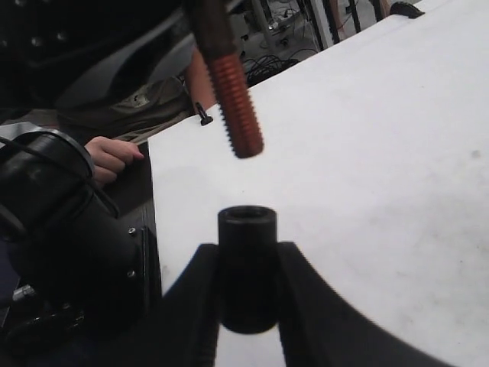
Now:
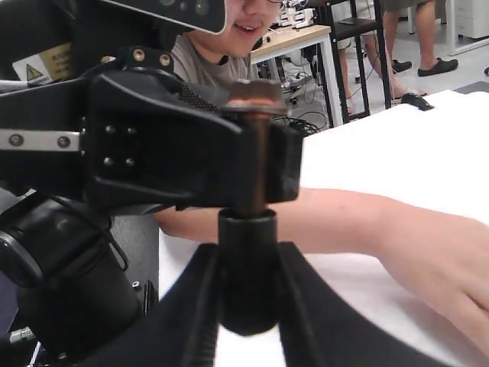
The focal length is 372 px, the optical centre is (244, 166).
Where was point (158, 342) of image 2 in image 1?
on the gripper
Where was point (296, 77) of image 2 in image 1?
[284, 16]
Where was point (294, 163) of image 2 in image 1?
moved
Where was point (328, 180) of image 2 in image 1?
[317, 105]
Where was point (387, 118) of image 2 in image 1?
[375, 32]
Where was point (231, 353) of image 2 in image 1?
hidden
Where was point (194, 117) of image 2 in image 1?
moved
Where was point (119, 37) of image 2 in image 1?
out of view
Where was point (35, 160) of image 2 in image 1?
out of view
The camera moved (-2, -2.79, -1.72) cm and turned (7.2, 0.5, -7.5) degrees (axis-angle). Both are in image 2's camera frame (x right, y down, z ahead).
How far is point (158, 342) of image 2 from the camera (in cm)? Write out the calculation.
In image 1: it moves with the camera, so can't triangulate
Depth ≈ 6.7 cm
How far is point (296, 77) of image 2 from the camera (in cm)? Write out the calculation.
In image 1: (284, 16)
Lens distortion: small
Without the rotation = (284, 16) rotated by (-7.2, -0.5, 7.5) degrees = (295, 74)
Disparity in y = 74 - 77 = -3 px, too small to triangulate
Depth ≈ 341.0 cm
